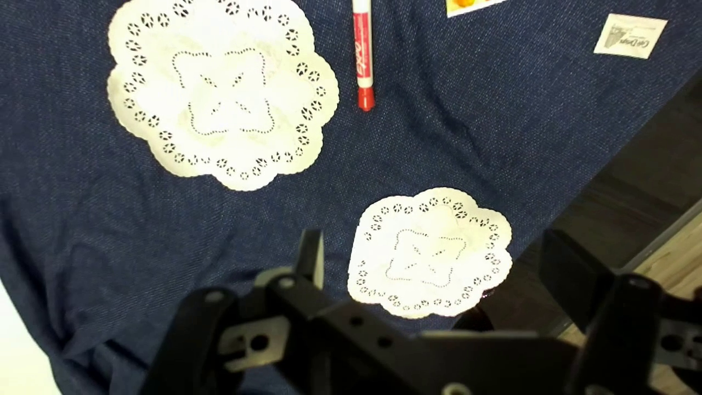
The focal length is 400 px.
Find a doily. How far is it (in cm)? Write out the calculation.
Position in the image: (222, 86)
Opposite edges: (108, 95), (338, 95)
Span in the image = 338 - 108 = 230 px
True span ≈ 25.8 cm
Distance from the camera = focal length * true span / span in the image = 400 * 25.8 / 230 = 44.9 cm
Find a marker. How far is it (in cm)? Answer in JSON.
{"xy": [364, 84], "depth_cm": 43.1}
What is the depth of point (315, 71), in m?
0.432
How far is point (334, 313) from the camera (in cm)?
9.4
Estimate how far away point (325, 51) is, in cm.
42.1
